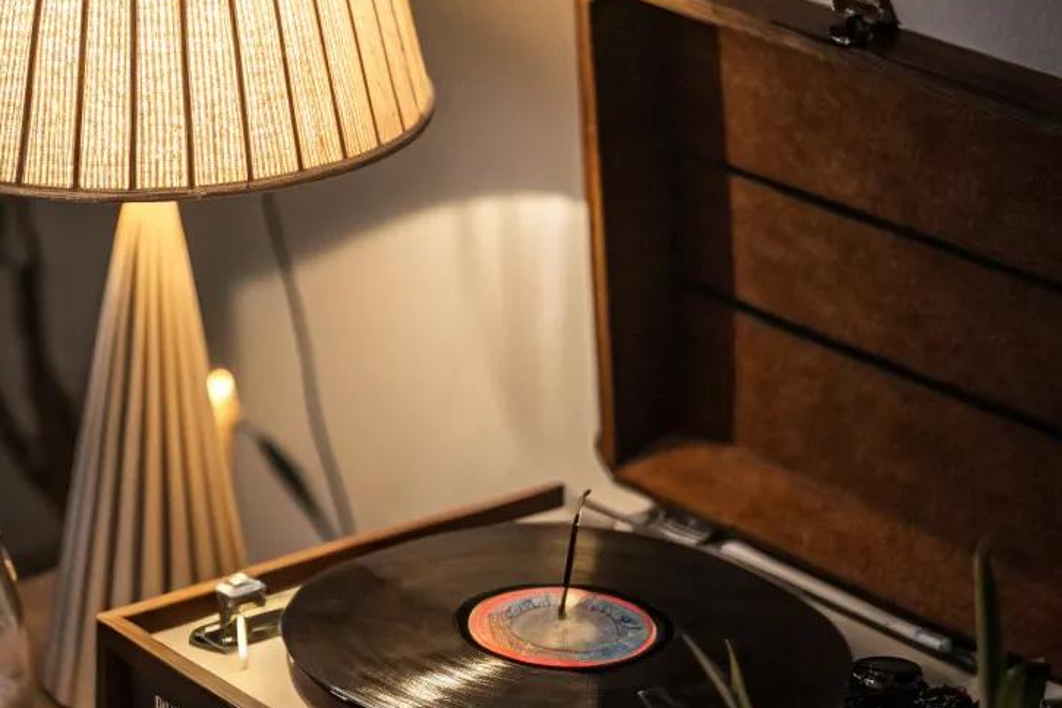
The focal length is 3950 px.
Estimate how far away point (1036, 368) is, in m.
2.052
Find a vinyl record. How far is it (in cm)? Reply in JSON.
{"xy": [539, 663], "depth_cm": 201.2}
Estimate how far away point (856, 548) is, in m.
2.175
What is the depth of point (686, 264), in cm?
226.8
